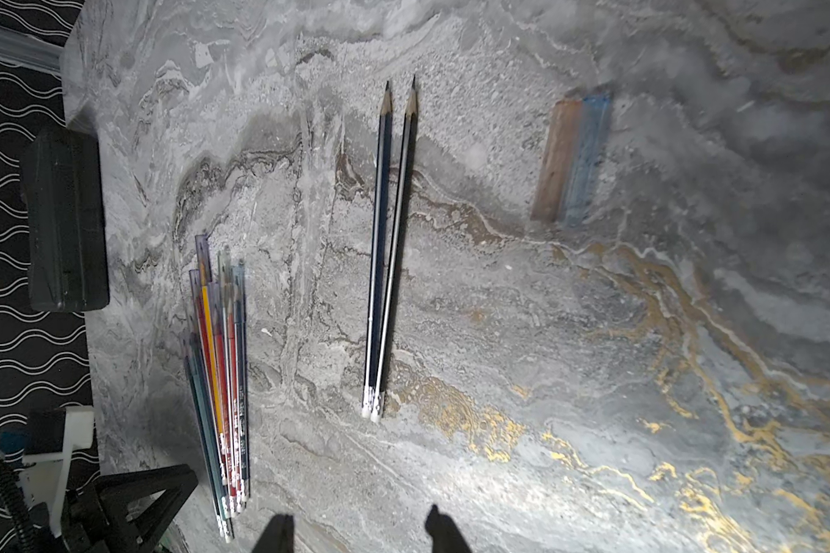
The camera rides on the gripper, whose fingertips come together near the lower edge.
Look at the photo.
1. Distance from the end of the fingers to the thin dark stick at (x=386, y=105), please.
My estimate: 21.4cm.
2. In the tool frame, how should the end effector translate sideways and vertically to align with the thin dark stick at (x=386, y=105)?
Shift 0.9cm right and 8.0cm up.
